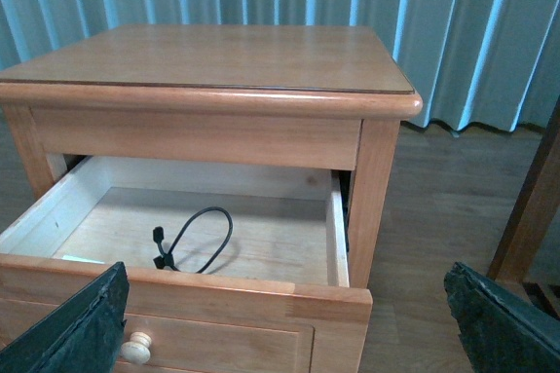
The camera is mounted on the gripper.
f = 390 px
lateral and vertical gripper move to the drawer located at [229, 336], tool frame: 25 mm to the left / 199 mm down
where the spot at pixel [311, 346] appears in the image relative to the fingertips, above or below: below
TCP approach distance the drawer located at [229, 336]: 138 mm
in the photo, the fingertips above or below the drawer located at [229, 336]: above
